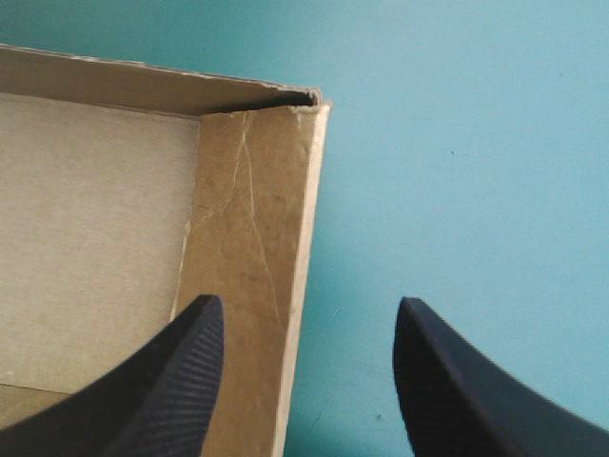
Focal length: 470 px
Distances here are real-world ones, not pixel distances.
Input: How much is the distance from point (x=571, y=196) to point (x=204, y=36)?
Output: 252mm.
Input: How much is the distance from point (x=330, y=260) to point (x=403, y=125)?
Output: 97mm.
Input: How much is the distance from point (x=350, y=27) to point (x=205, y=135)?
Output: 117mm.
Input: Guess how far point (x=571, y=196) is from the lens.
Output: 296mm.
Input: depth of point (x=330, y=260)
Output: 293mm.
